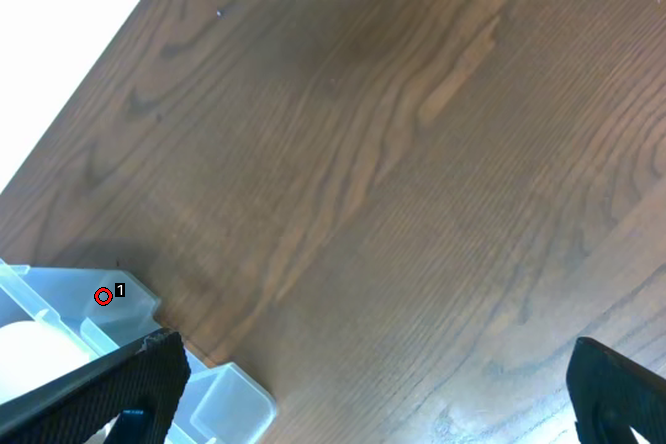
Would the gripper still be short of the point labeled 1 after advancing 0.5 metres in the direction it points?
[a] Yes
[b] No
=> b
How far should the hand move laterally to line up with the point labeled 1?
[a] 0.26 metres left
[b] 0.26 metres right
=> a
